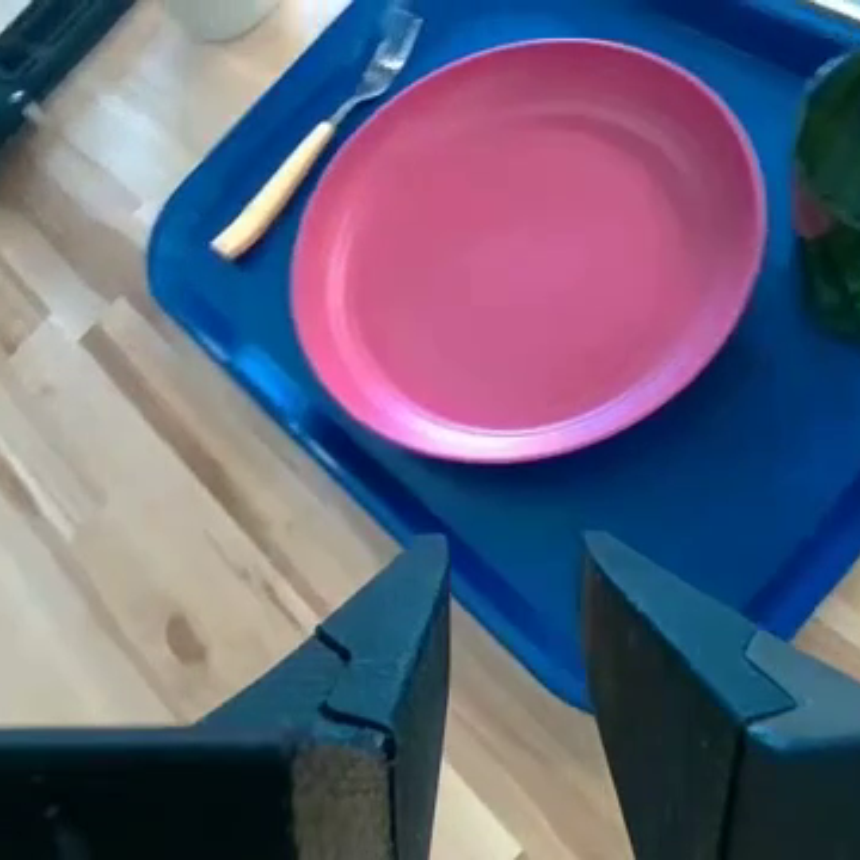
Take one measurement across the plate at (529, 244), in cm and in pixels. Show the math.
True span ≈ 25.1 cm
Edges: (295, 250), (760, 250)
Apparent span = 760 - 295 = 465 px
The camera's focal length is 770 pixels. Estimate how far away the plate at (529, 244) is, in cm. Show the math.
Distance = focal length × true span / apparent span = 770 × 25.1 / 465 = 41.6 cm
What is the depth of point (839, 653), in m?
0.334
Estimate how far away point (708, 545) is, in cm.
36.3
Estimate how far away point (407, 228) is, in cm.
45.8
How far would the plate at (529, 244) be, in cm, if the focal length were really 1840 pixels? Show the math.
Distance = focal length × true span / apparent span = 1840 × 25.1 / 465 = 99.3 cm
